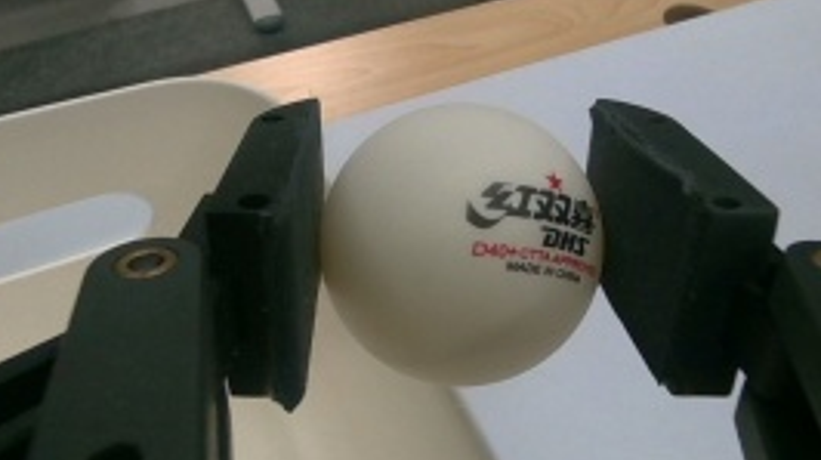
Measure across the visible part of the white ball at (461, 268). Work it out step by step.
True size ≈ 4.3 cm
Edge pixels: (461, 106), (461, 384)
Size in pixels = 384 - 106 = 278 px
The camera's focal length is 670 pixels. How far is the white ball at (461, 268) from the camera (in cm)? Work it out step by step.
Depth = focal length * true size / size in pixels = 670 * 4.3 / 278 = 10.4 cm
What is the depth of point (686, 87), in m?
0.43
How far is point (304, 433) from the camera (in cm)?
27.6
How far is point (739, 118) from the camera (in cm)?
41.7
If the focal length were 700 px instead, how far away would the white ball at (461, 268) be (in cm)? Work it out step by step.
Depth = focal length * true size / size in pixels = 700 * 4.3 / 278 = 10.8 cm
